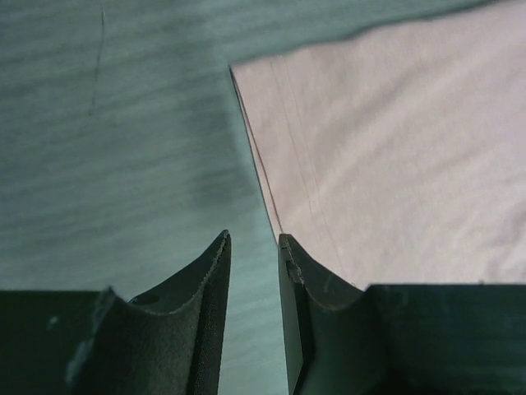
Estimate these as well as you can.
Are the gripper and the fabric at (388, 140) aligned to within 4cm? No
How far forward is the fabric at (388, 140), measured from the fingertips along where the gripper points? 5.9cm
